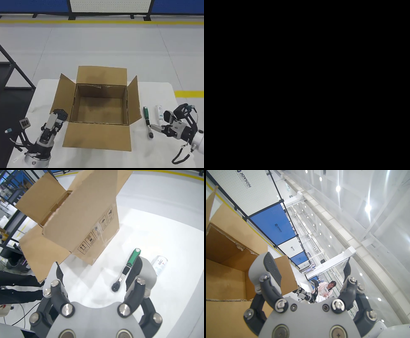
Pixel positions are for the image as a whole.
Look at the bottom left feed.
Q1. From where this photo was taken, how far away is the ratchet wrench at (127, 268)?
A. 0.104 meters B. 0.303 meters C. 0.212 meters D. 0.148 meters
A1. B

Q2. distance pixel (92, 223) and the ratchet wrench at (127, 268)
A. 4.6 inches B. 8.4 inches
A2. B

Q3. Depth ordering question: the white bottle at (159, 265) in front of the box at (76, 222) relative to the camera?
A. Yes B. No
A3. B

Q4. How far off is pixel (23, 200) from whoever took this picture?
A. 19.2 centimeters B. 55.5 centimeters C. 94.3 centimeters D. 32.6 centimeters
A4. D

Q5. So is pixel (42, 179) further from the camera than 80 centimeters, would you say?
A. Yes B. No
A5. B

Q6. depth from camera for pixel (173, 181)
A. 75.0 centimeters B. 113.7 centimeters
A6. B

